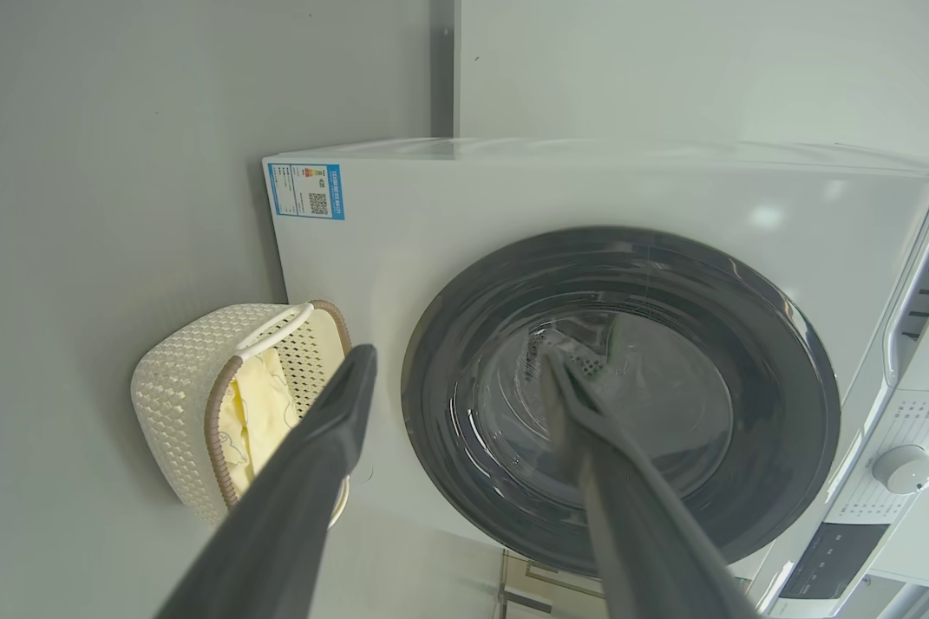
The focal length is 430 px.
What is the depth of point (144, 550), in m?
0.475
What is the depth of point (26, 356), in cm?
34.9
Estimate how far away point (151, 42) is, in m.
0.421
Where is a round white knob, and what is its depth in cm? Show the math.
Pixel: (906, 468)
Edge pixels: (885, 487), (923, 450)
Size in the image = sqrt((923 - 885)^2 + (487 - 450)^2) = 53 px
Physical size: about 5.2 cm
Distance = focal length * physical size / size in the image = 430 * 5.2 / 53 = 42.2 cm
